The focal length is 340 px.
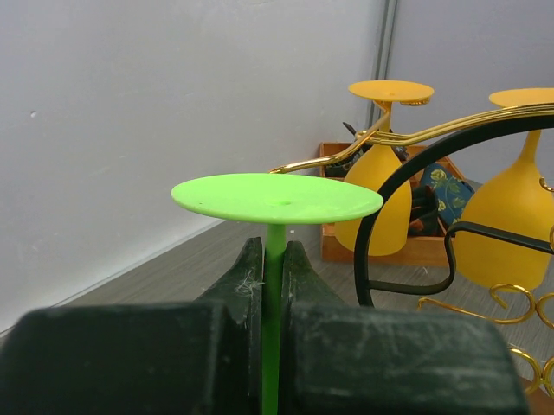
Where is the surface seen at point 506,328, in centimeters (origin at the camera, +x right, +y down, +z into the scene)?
(27.0, 14.1, 39.4)

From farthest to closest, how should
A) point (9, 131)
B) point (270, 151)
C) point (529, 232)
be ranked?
1. point (270, 151)
2. point (9, 131)
3. point (529, 232)

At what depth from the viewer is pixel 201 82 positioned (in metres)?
0.493

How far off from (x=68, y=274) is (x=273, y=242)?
440mm

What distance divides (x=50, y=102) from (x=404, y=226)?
1.347 feet

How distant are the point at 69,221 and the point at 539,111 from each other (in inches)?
18.94

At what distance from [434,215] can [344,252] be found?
0.138 meters

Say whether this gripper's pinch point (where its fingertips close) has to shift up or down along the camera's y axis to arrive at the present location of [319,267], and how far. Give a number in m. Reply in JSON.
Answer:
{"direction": "down", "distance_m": 0.067}

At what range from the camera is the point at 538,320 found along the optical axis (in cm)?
40.5

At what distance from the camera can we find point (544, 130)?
2.080 feet

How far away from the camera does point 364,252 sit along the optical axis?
0.283 metres

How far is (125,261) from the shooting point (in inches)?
19.87

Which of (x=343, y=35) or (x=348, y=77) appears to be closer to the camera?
(x=343, y=35)

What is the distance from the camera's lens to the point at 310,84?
0.664 m

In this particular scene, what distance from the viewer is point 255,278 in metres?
0.098

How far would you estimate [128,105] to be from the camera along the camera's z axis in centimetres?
43.1

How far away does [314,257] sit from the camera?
1.659ft

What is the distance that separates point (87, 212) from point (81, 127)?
0.111m

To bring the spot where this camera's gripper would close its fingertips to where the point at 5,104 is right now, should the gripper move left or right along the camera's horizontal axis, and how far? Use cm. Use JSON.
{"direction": "left", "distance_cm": 27.6}

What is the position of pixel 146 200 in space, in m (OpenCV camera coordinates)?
(-0.193, -0.013, 0.499)

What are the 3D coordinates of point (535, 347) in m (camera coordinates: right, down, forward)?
(0.288, 0.154, 0.374)

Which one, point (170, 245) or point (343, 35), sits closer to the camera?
point (170, 245)

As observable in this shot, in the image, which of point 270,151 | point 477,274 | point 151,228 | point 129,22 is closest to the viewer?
point 477,274

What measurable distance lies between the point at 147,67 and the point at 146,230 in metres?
0.234

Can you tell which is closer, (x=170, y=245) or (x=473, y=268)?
(x=473, y=268)

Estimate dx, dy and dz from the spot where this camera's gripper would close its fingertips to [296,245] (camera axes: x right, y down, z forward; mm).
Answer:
(10, -3, -15)

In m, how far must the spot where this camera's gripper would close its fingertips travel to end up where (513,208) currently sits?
0.248
